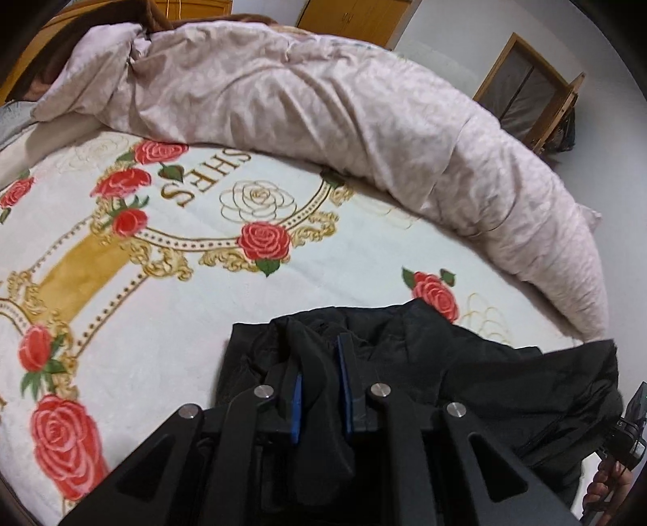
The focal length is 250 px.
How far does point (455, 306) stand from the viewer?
0.331m

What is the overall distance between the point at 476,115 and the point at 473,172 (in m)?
0.183

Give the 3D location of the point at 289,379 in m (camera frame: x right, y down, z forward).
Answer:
(-0.011, 0.036, 0.083)

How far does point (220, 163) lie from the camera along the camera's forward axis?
0.342 metres

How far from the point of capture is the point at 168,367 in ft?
0.541

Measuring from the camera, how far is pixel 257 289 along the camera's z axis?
0.799 feet

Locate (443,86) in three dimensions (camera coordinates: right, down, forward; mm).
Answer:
(294, -453, 405)

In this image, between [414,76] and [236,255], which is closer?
[236,255]

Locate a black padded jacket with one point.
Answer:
(464, 364)

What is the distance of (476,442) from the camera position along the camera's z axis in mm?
47

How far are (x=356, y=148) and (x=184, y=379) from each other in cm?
39.1

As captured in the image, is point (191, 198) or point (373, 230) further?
point (373, 230)

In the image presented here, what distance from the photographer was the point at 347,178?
0.437 m

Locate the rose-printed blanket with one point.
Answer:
(194,291)

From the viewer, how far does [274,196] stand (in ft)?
1.109

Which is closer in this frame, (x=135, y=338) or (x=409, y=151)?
(x=135, y=338)

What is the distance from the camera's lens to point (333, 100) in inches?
12.88

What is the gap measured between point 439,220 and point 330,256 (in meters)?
0.290

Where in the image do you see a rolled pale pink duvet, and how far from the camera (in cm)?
[323, 101], 33.2 cm

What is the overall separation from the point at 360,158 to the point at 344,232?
145 mm
